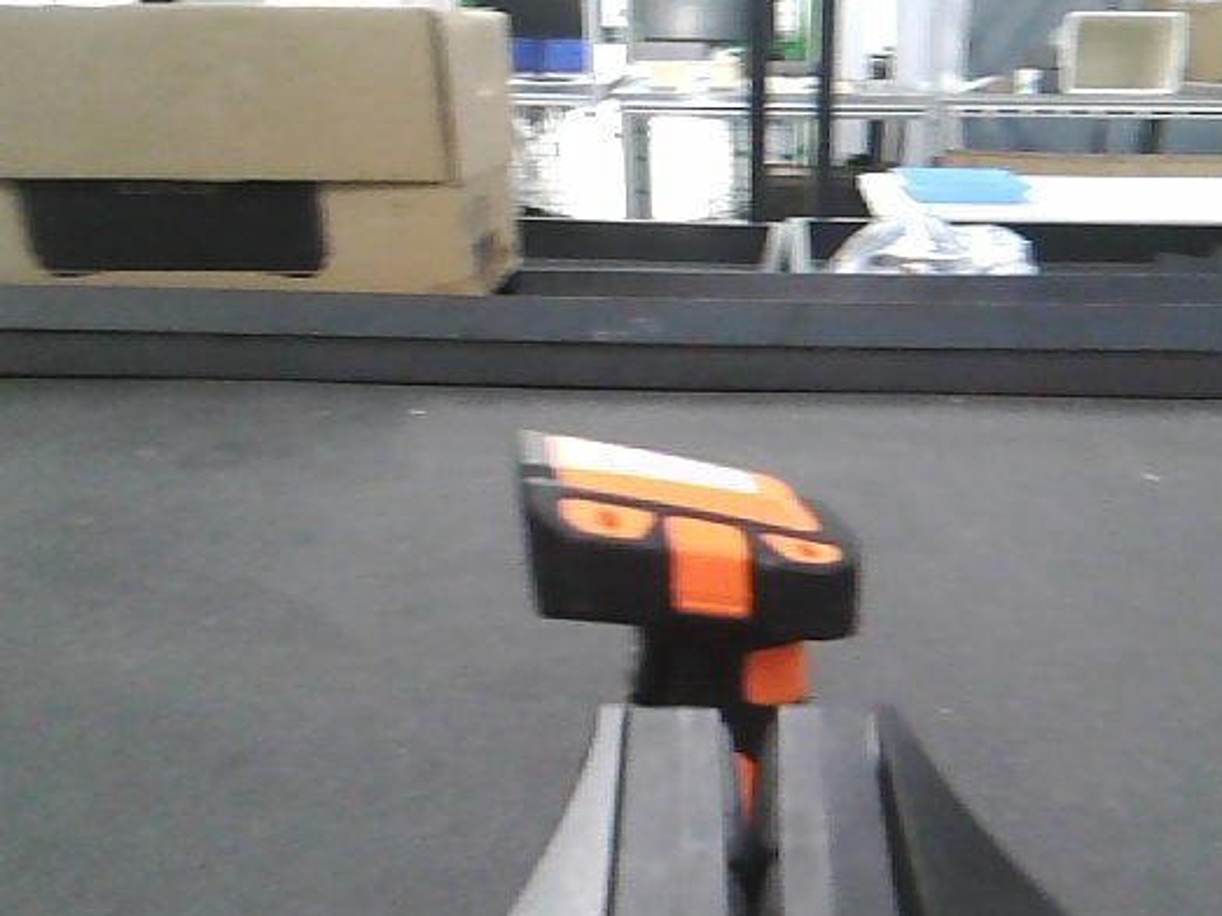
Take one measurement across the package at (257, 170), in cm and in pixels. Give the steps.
Physical size ≈ 21.9 cm
Edge pixels: (256, 283), (259, 8)
Size in the image = sqrt((259 - 256)^2 + (283 - 8)^2) = 275 px
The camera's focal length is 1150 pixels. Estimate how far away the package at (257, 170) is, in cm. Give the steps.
Depth = focal length * physical size / size in the image = 1150 * 21.9 / 275 = 91.6 cm
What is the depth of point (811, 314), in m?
0.945
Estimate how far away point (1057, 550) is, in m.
0.694
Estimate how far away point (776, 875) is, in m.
0.093
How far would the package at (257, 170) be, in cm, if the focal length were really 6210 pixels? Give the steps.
Depth = focal length * physical size / size in the image = 6210 * 21.9 / 275 = 494.5 cm
